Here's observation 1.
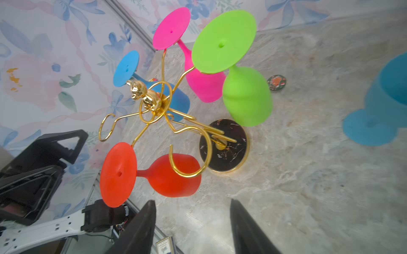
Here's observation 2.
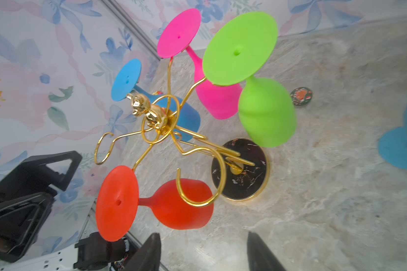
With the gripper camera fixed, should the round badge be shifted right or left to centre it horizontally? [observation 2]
left
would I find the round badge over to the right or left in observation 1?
right
